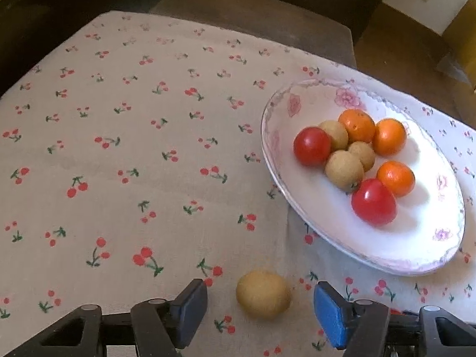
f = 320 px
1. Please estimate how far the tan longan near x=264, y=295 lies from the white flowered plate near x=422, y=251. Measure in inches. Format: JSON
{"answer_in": 5}
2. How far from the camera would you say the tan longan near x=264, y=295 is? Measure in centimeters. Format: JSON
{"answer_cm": 15}
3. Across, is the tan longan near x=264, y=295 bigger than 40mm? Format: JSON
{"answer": false}
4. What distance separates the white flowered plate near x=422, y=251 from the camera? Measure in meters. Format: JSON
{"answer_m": 0.21}
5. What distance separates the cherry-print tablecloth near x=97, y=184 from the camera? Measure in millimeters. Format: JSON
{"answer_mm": 179}
